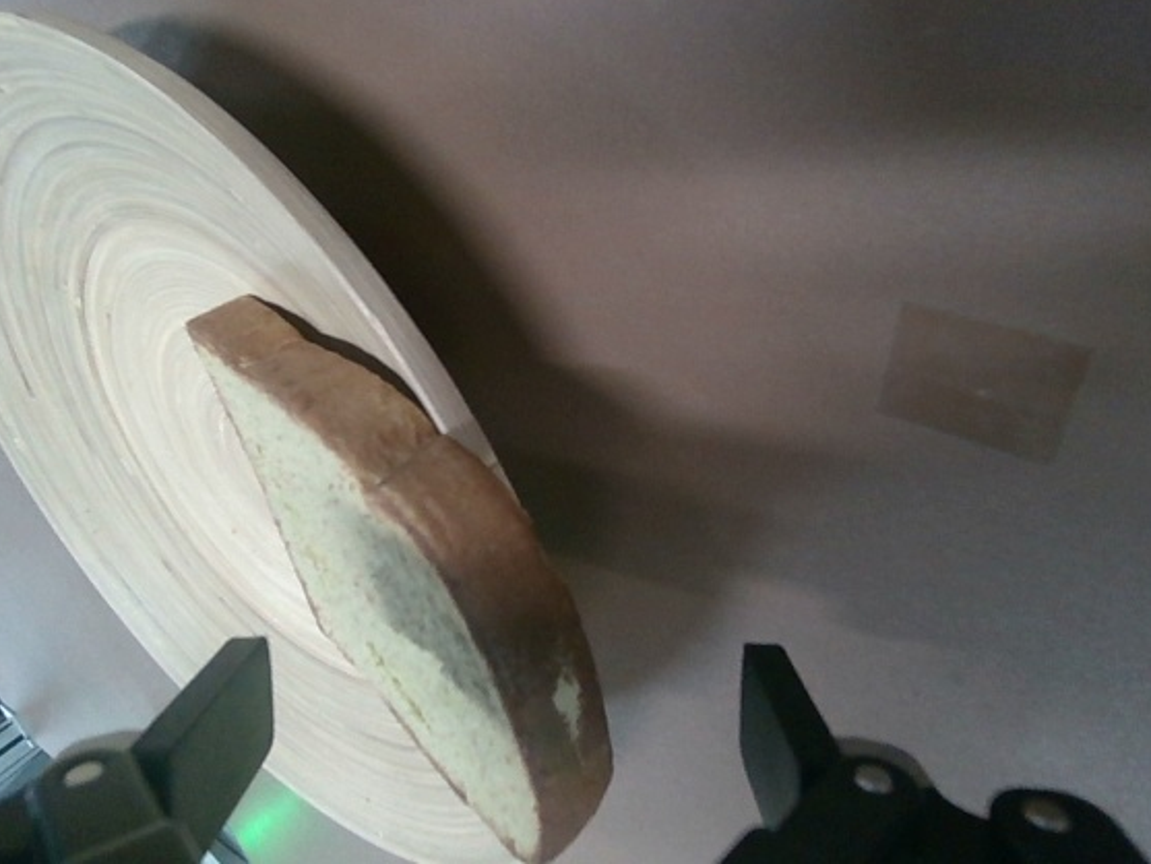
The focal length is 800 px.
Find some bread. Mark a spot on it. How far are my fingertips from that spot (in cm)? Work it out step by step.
Where the fingertips would meet: at (514, 662), depth: about 16.4 cm
Bread: at (430, 583), depth: about 14.2 cm
Forward = object depth - fingertip depth = 14.2 - 16.4 = -2.2 cm
Right of the fingertips: about -1.3 cm
Down from the fingertips: about -2.2 cm
Straight-line distance = sqrt(forward^2 + right^2 + down^2) = sqrt((-2.2)^2 + (-1.3)^2 + (-2.2)^2) = 3.4 cm
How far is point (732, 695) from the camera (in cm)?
20.7
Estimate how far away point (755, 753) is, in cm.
13.7
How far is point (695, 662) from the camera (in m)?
0.210
